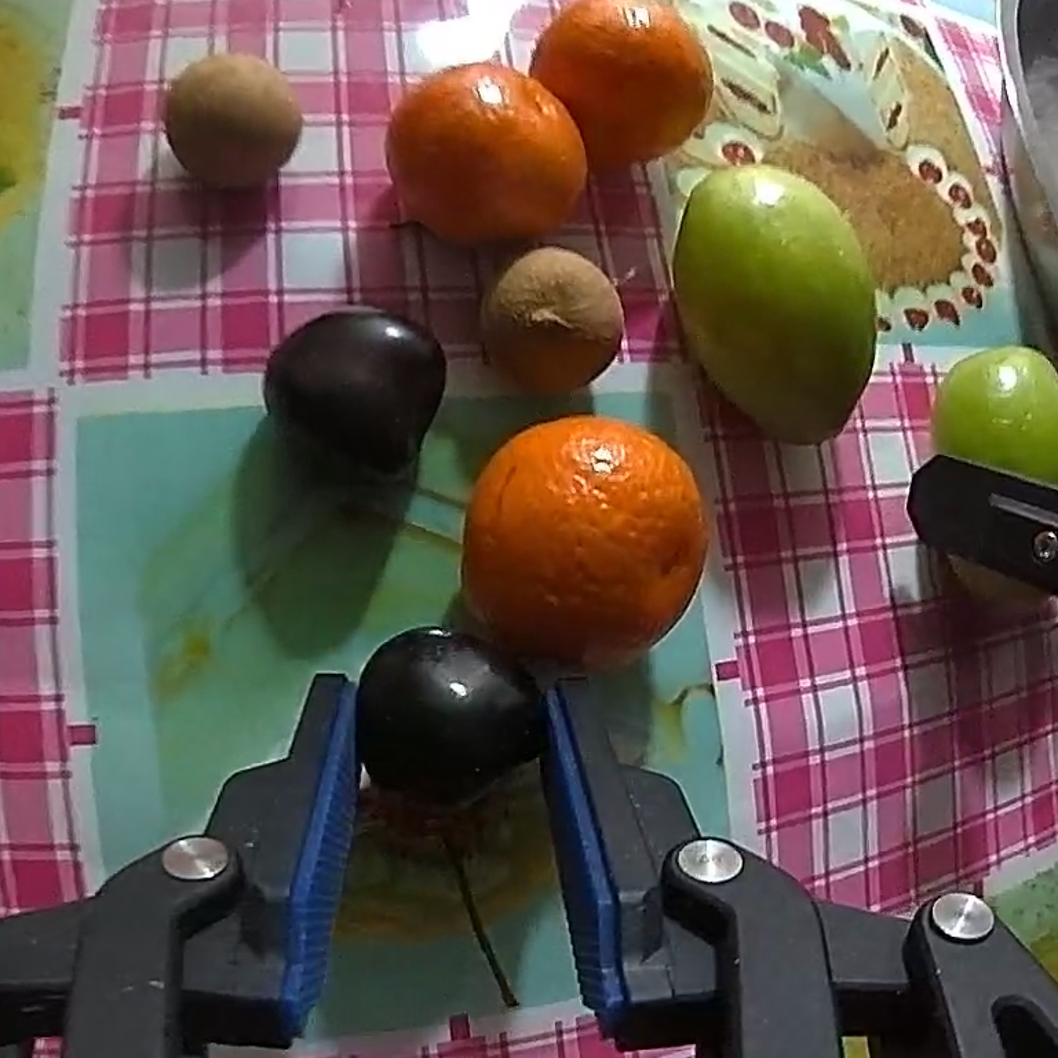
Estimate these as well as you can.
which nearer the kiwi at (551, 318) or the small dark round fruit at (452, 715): small dark round fruit
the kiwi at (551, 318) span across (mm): 24
